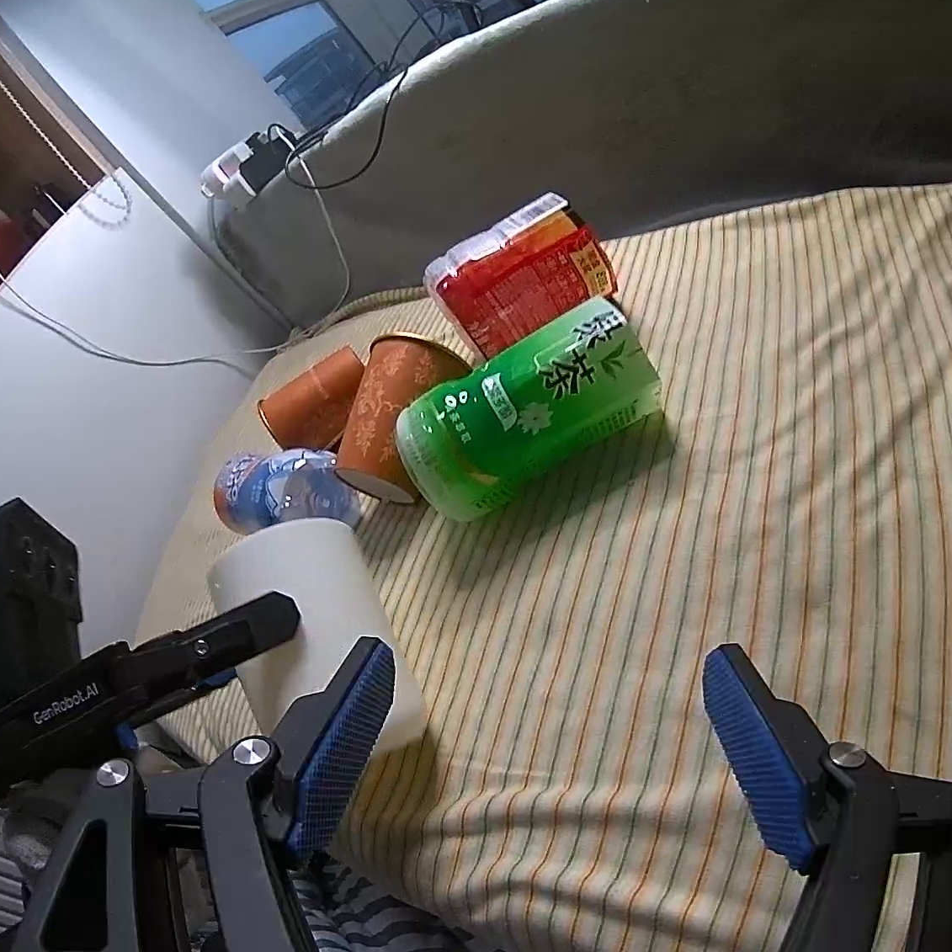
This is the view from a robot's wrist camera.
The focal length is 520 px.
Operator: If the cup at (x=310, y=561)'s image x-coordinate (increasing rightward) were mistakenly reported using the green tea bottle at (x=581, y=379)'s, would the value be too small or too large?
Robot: Too large.
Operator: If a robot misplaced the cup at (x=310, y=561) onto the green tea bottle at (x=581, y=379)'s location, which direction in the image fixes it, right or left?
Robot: Left.
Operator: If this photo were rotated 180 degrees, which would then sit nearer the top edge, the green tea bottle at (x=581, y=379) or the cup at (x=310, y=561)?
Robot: The cup.
